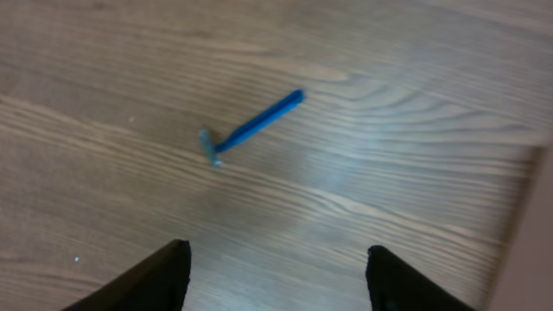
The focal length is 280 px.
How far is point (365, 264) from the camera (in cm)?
29.3
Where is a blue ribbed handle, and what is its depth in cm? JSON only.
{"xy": [277, 111], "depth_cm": 28.2}
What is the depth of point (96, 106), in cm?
29.5
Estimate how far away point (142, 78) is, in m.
0.292
